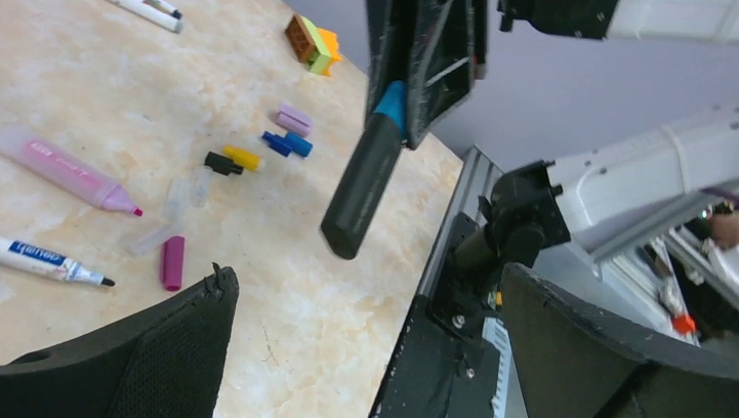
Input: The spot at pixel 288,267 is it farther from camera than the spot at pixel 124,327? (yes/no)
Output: yes
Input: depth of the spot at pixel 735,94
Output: 61.5 centimetres
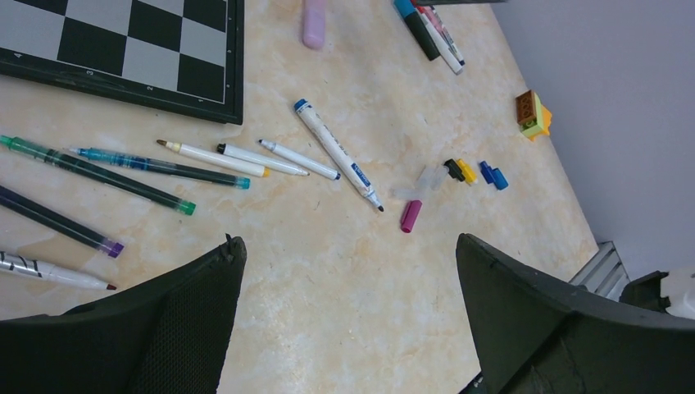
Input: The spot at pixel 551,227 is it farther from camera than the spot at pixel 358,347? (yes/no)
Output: yes
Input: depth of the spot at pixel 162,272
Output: 24.3 centimetres
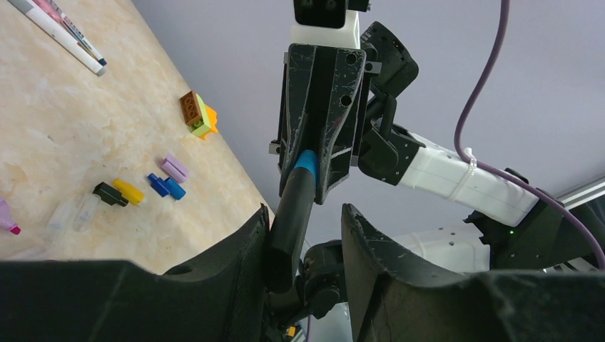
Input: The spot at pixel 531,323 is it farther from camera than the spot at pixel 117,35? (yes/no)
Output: no
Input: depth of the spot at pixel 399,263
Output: 7.8 centimetres
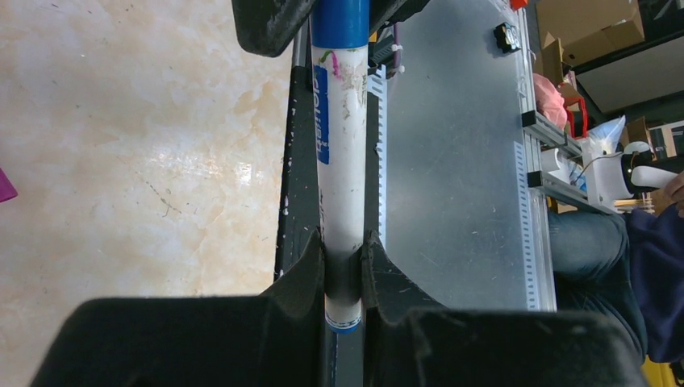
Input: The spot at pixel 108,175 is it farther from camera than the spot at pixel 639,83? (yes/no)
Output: no
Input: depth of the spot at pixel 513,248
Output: 58.0 centimetres
